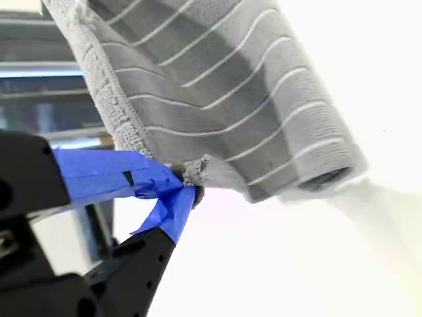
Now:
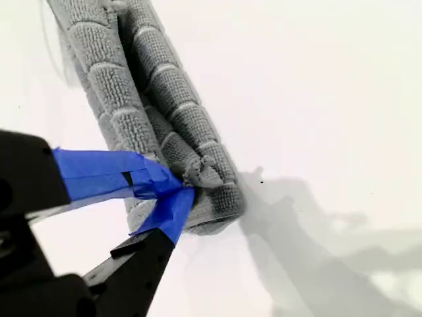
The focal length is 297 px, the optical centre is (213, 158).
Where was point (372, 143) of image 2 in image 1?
out of view
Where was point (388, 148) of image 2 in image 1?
out of view
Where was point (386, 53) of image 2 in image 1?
out of view
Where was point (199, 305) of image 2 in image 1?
[347, 296]
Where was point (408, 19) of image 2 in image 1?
out of view
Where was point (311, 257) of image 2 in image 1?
out of view
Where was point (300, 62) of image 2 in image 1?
out of view
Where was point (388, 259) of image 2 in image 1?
out of view
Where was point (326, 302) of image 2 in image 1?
out of view
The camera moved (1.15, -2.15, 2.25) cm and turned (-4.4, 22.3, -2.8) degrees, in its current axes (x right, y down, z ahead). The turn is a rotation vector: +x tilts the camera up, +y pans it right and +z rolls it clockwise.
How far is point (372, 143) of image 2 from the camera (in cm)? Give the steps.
In image 1: out of view, so can't triangulate
Depth ≈ 12.1 cm
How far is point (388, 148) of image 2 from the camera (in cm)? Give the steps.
In image 1: out of view, so can't triangulate
Depth ≈ 11.9 cm
